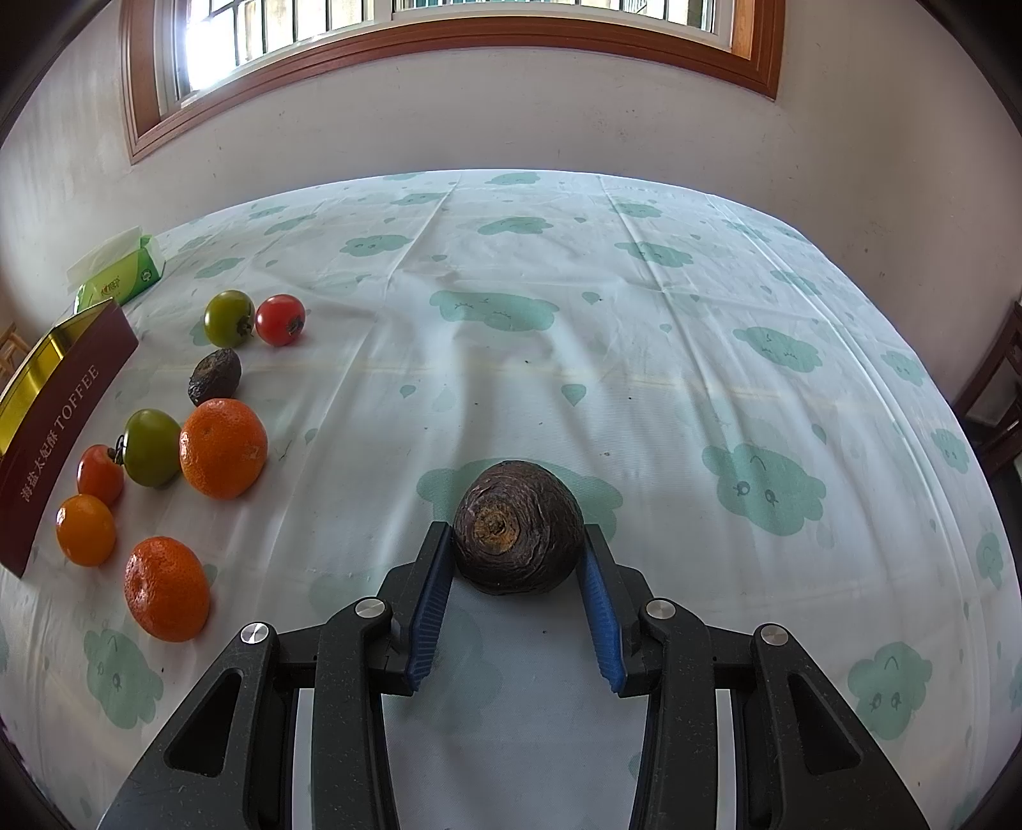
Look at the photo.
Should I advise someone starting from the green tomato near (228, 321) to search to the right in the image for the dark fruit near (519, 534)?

yes

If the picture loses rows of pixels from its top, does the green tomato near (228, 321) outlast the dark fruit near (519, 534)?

no

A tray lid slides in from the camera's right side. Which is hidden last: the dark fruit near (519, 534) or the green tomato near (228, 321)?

the green tomato

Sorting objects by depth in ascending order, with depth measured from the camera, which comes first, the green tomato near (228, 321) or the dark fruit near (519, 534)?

the dark fruit

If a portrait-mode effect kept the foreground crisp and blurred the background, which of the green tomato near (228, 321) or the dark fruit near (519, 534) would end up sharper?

the dark fruit

